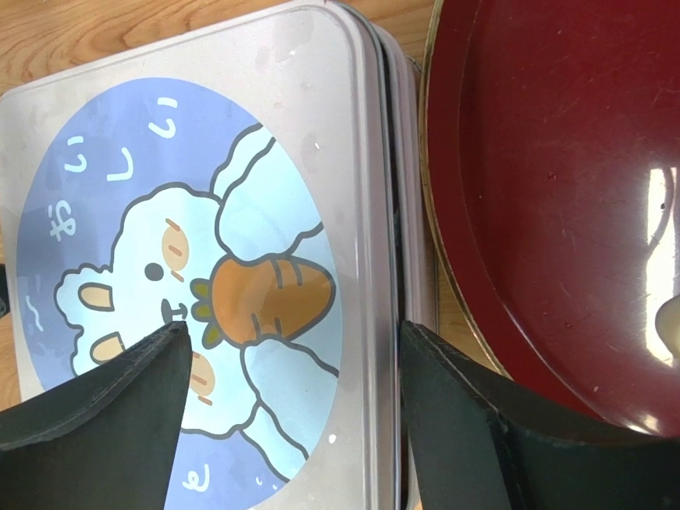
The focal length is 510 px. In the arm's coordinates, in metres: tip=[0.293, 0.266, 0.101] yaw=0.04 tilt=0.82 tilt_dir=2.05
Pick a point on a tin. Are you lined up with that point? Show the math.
Tin: pixel (208, 155)
Where the gripper would land if lowered vertically: (317, 322)
Gap right in the picture: about -0.040 m
Gap up in the picture: about 0.057 m
Picture right, in the arm's axes = (cos(yaw), sin(yaw)) = (cos(0.04), sin(0.04)) = (0.999, 0.040)
Picture up, in the arm's axes = (-sin(yaw), cos(yaw)) = (-0.040, 0.999)
Move = gap right * picture right + gap up * picture up = -0.040 * (0.999, 0.040) + 0.057 * (-0.040, 0.999) = (-0.042, 0.055) m
Target = tip + move = (0.293, 0.266) + (-0.042, 0.055) = (0.251, 0.321) m
Length of the move = sqrt((-0.042)^2 + 0.055^2) = 0.069 m
Lined up (within 0.02 m)? 0.069 >= 0.02, so no
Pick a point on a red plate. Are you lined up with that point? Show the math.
Red plate: pixel (614, 106)
Where the gripper would land if lowered vertically: (317, 322)
Gap right in the picture: about 0.087 m
Gap up in the picture: about 0.072 m
Picture right, in the arm's axes = (cos(yaw), sin(yaw)) = (cos(0.04), sin(0.04)) = (0.999, 0.040)
Picture up, in the arm's axes = (-sin(yaw), cos(yaw)) = (-0.040, 0.999)
Move = gap right * picture right + gap up * picture up = 0.087 * (0.999, 0.040) + 0.072 * (-0.040, 0.999) = (0.084, 0.075) m
Target = tip + move = (0.293, 0.266) + (0.084, 0.075) = (0.377, 0.341) m
Length of the move = sqrt(0.084^2 + 0.075^2) = 0.113 m
Lined up (within 0.02 m)? 0.113 >= 0.02, so no
